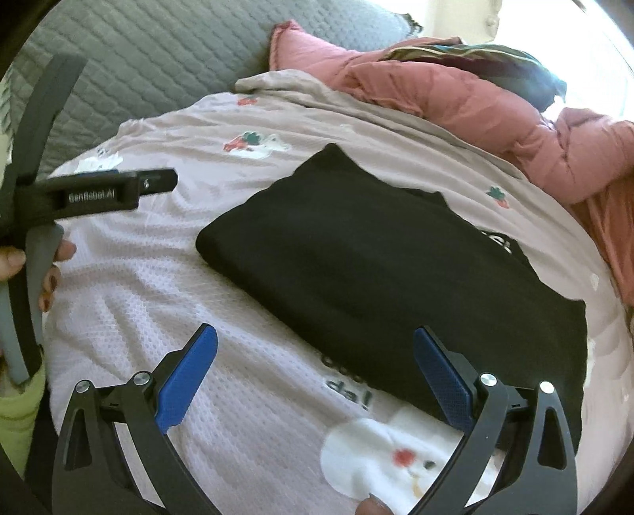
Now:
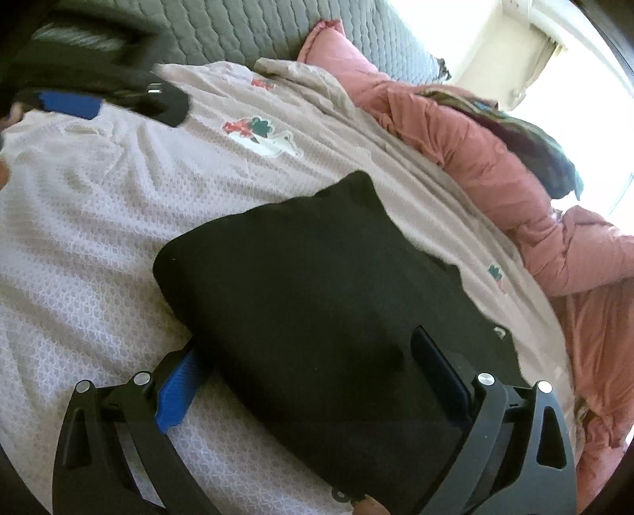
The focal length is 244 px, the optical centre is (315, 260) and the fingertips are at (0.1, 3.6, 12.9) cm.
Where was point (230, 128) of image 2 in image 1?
[229, 147]
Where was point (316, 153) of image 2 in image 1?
[302, 143]
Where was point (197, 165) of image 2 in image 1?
[211, 179]
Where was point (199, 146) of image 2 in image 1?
[209, 167]
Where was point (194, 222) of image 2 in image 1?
[218, 213]
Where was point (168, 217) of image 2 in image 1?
[201, 214]
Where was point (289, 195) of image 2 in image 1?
[278, 178]
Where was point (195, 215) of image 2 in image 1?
[217, 208]
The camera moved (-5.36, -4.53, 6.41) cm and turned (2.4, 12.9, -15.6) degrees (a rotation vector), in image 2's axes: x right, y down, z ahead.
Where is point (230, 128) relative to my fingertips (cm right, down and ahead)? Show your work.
Match in image 1: (229, 147)
Lens distortion: too large to triangulate
Depth ≈ 23.8 cm
Right of the camera ≈ -9.8 cm
Down from the camera ≈ -15.2 cm
From the fingertips = (right, down, depth) − fingertips = (-9.8, -15.2, 23.8) − (0.1, 3.6, 12.9) = (-9.9, -18.8, 10.9) cm
Would closing now pinch that exact spot? no
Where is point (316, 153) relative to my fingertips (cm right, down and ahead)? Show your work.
Match in image 1: (302, 143)
Lens distortion: small
With the camera's turn undone = (302, 143) rotated by (-2.4, -12.9, 15.6) degrees = (278, 146)
Shift in x = 278 − 316 = -38 px
Pixels from centre = 278 − 315 = -37 px
Depth = (focal length × move right − pixels from centre × move ahead) ÷ shift = (244 × (-5.36) − (-37) × 6.41) ÷ (-38) = (-1307.84 − (-237.17)) ÷ (-38) = -1070.67 ÷ (-38) = 28.2 cm
Right of the camera ≈ 0.2 cm
Down from the camera ≈ -13.3 cm
From the fingertips = (right, down, depth) − fingertips = (0.2, -13.3, 28.2) − (0.1, 3.6, 12.9) = (0.1, -16.9, 15.3) cm
Would closing now pinch that exact spot? no
